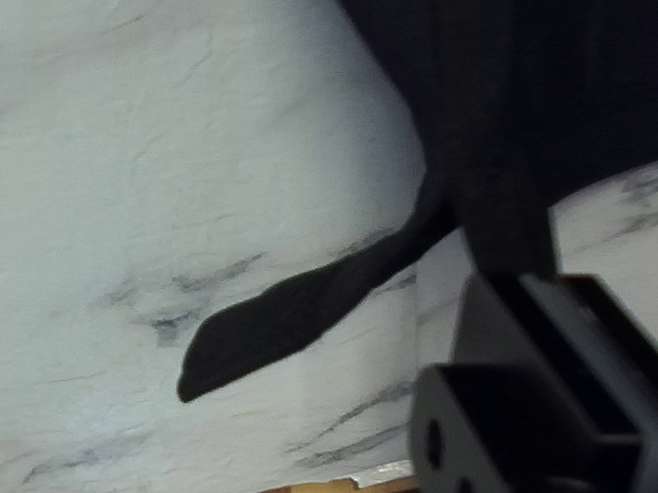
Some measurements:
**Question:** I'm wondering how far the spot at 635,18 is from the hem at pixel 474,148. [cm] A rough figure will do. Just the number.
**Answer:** 6

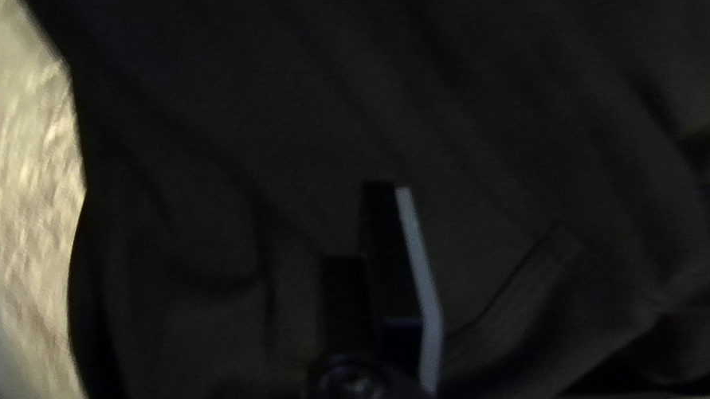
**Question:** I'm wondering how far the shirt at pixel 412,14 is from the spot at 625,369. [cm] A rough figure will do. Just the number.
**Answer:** 12

